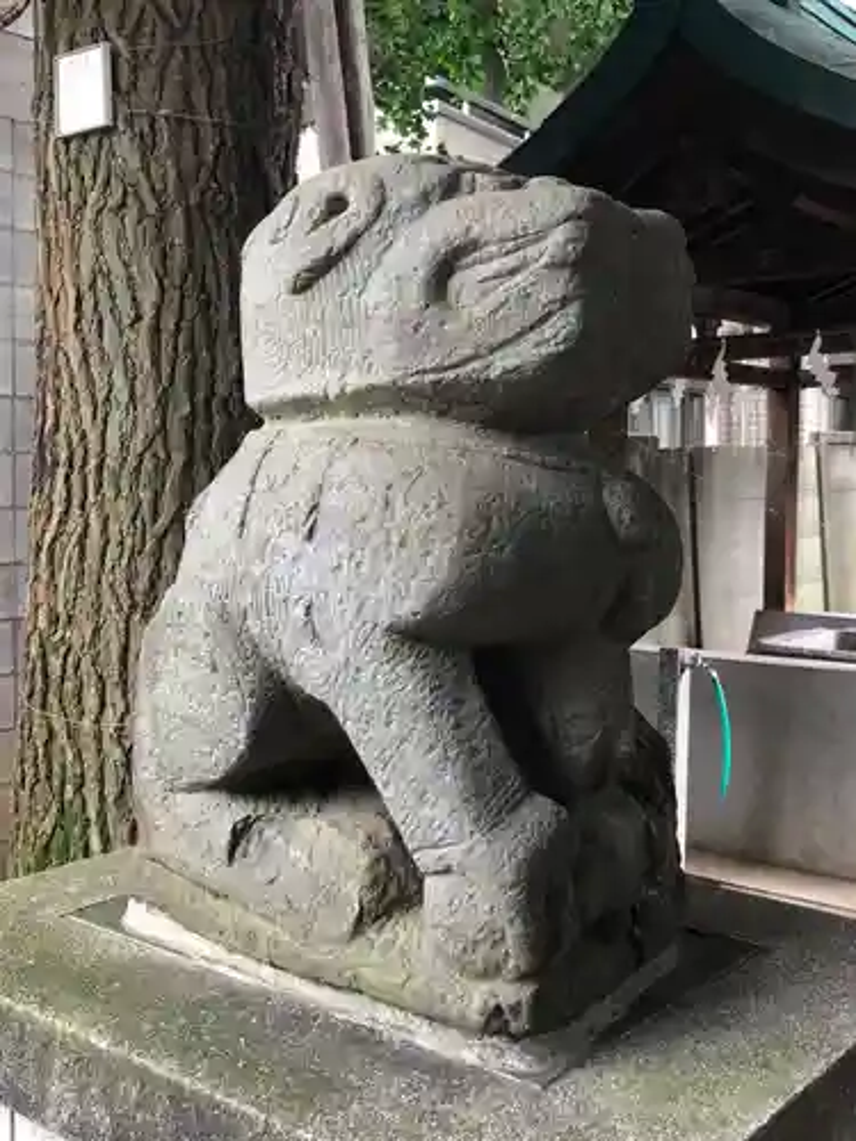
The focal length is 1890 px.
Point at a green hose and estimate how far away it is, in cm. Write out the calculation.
Pixel: (724, 733)
Edge pixels: (713, 669), (727, 795)
Size in pixels = √((727 - 713)² + (795 - 669)²) = 127 px
Real size ≈ 28.6 cm
Depth = focal length × real size / size in pixels = 1890 × 28.6 / 127 = 425.6 cm
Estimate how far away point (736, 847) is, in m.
4.309
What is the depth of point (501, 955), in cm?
218.9
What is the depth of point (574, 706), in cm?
234.0
